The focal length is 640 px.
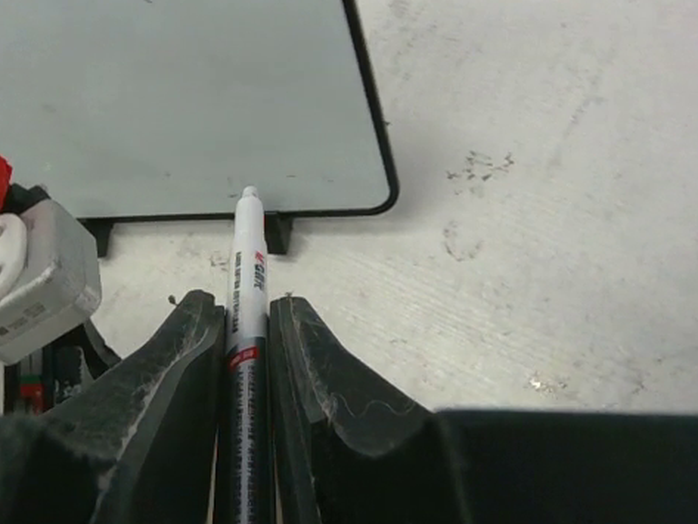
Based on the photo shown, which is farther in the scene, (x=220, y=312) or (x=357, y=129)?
(x=357, y=129)

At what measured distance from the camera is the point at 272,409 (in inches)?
4.47

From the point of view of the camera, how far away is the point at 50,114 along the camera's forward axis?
362mm

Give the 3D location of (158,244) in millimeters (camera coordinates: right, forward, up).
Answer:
(-135, 439, 12)

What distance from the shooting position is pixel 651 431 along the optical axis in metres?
0.035

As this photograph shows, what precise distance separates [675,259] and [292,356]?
11.98 inches

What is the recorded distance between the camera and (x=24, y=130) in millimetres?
377

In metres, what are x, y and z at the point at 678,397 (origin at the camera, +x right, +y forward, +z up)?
(0.155, 0.332, -0.064)

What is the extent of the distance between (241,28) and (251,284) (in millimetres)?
192

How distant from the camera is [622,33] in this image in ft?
1.292

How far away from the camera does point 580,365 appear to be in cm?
34.7

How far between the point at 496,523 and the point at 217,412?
0.286 feet

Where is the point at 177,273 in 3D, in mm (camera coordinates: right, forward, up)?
(-117, 428, -8)

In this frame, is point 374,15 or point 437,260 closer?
point 437,260

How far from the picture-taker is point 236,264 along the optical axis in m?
0.157

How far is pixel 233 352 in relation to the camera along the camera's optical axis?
12.5 centimetres

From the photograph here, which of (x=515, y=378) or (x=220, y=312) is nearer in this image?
(x=220, y=312)

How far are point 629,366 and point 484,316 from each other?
7.2 cm

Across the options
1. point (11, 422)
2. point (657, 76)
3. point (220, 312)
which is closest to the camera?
point (11, 422)

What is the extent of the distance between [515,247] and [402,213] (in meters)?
0.068

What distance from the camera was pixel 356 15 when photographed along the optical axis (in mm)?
285

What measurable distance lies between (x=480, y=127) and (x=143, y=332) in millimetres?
254

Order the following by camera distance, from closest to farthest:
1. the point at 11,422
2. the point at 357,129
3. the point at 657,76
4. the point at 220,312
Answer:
1. the point at 11,422
2. the point at 220,312
3. the point at 357,129
4. the point at 657,76
